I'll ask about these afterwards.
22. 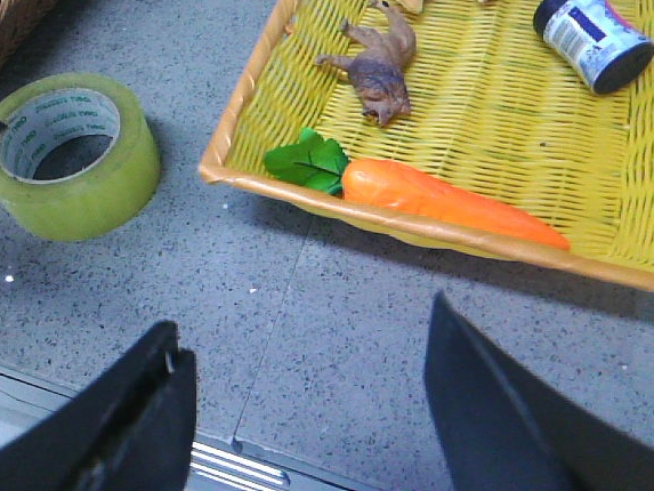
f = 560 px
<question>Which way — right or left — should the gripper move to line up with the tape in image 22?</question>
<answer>Left.</answer>
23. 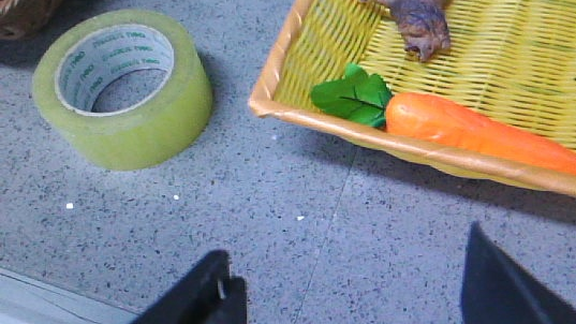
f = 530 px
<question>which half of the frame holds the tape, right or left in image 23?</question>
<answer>Left.</answer>
